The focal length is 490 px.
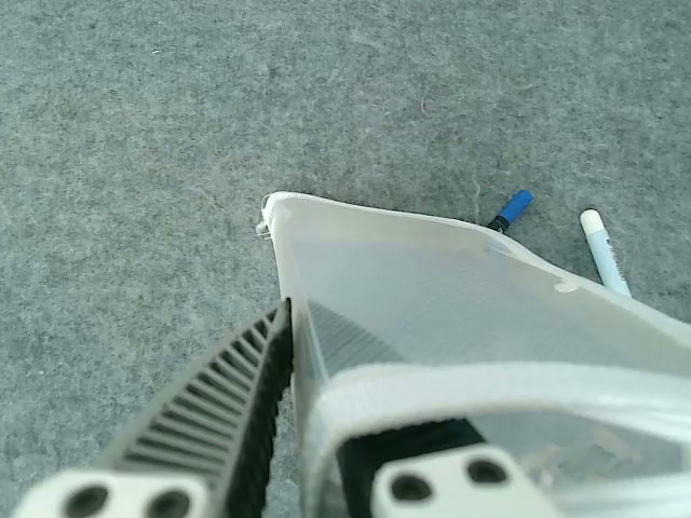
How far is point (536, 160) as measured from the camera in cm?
30.2

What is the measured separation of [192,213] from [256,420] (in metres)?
0.216

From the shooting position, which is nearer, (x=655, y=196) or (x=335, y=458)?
(x=335, y=458)

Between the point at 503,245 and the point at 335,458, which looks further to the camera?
the point at 503,245

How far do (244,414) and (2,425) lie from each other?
246 mm

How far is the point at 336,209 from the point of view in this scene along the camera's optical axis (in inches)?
10.96

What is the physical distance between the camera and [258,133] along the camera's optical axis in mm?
301

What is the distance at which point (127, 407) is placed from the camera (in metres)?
0.267

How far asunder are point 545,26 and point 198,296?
28.4cm

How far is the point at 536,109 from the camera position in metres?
0.310

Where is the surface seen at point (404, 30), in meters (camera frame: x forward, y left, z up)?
(0.320, -0.038, 0.152)

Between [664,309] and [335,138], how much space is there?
0.219 meters

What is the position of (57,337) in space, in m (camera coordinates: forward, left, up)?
(0.273, 0.161, -0.041)

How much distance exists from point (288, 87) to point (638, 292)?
9.63 inches

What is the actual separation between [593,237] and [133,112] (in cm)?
28.9

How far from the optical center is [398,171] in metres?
0.298

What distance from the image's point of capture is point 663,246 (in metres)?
0.292

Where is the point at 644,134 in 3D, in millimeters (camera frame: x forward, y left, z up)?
(309, -188, 82)

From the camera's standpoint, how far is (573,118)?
1.016 ft

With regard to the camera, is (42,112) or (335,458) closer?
(335,458)

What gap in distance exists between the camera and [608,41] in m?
0.325
